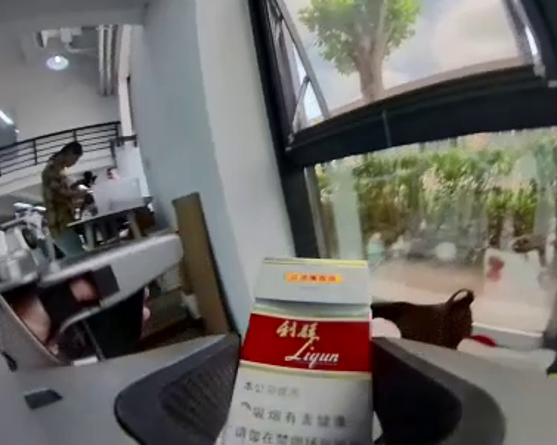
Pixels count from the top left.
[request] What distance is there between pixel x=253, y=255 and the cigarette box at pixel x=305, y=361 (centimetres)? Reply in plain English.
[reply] As the crow flies, pixel x=253, y=255 to the cigarette box at pixel x=305, y=361 is 72.4 cm.
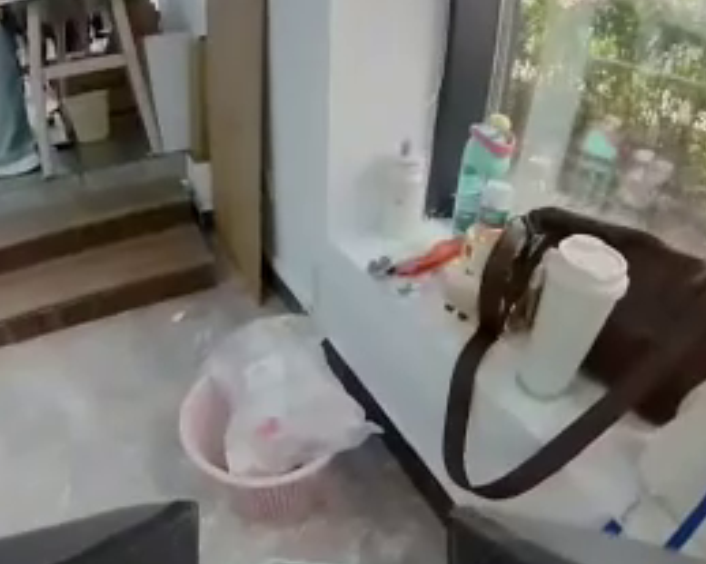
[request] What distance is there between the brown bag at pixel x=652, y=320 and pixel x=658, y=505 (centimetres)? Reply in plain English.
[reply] As the crow flies, the brown bag at pixel x=652, y=320 to pixel x=658, y=505 is 20.8 cm.
